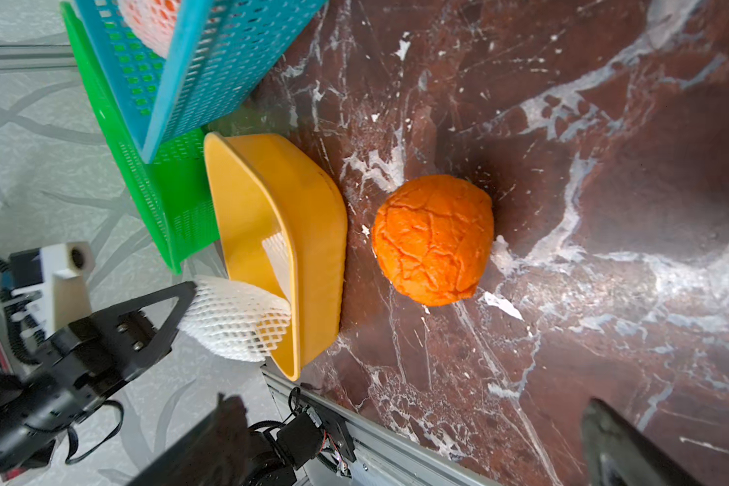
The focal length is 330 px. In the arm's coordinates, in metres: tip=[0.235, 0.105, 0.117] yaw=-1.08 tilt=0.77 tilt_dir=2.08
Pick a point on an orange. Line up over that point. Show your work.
Orange: pixel (433, 230)
Going straight down, the gripper lands at: (569, 249)
Offset right in the image ~ -0.048 m
Offset up in the image ~ 0.012 m
Image right, in the arm's axes = (cos(yaw), sin(yaw)) = (cos(-1.08), sin(-1.08)) = (0.471, -0.882)
Image up, in the arm's axes = (-sin(yaw), cos(yaw)) = (0.882, 0.471)
Move = offset right * image right + offset up * image up = -0.048 * (0.471, -0.882) + 0.012 * (0.882, 0.471) = (-0.012, 0.048) m
Goal = tip + move = (0.235, 0.105) + (-0.012, 0.048) = (0.223, 0.153) m
Distance to move = sqrt((-0.012)**2 + 0.048**2) = 0.049 m
Lined up before moving (within 0.02 m)? 0.049 >= 0.02, so no
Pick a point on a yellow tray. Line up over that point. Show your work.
Yellow tray: pixel (275, 193)
Going straight down, the gripper lands at: (569, 249)
Offset right in the image ~ -0.190 m
Offset up in the image ~ -0.008 m, ignoring height (the point only appears above the landing spot because of the viewpoint)
Image right, in the arm's axes = (cos(yaw), sin(yaw)) = (cos(-1.08), sin(-1.08)) = (0.471, -0.882)
Image up, in the arm's axes = (-sin(yaw), cos(yaw)) = (0.882, 0.471)
Move = offset right * image right + offset up * image up = -0.190 * (0.471, -0.882) + (-0.008) * (0.882, 0.471) = (-0.097, 0.164) m
Goal = tip + move = (0.235, 0.105) + (-0.097, 0.164) = (0.138, 0.269) m
Distance to move = sqrt((-0.097)**2 + 0.164**2) = 0.191 m
Lined up before moving (within 0.02 m)? 0.191 >= 0.02, so no
